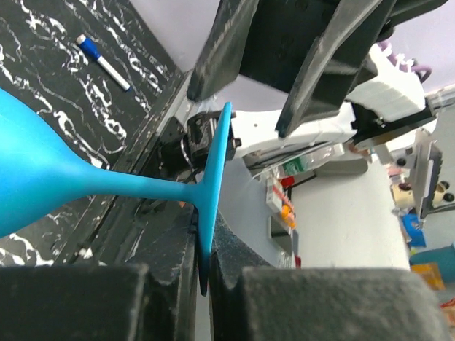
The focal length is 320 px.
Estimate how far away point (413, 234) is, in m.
2.445
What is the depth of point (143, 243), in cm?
48.1
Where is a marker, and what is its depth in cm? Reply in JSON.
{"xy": [86, 45], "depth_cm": 48.3}
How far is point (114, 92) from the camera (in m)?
0.521
